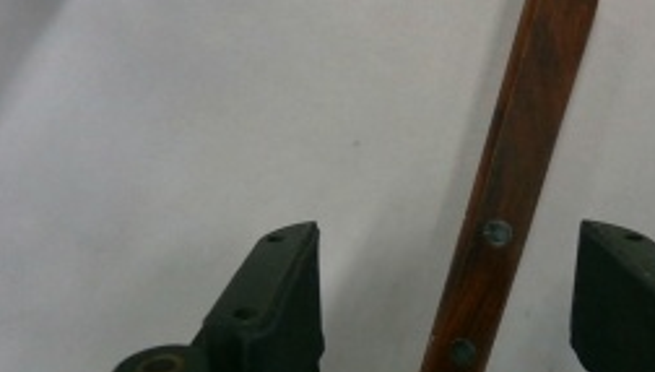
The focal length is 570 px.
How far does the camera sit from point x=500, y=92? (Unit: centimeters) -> About 12.5 centimeters from the camera.
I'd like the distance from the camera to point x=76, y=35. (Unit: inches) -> Its depth is about 5.6 inches.
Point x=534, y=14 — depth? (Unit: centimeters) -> Approximately 12.4 centimeters.
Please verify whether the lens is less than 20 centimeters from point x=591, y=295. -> Yep.
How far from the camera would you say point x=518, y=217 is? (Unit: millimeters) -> It's 120 millimeters away.
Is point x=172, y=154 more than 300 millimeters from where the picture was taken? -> Nope.
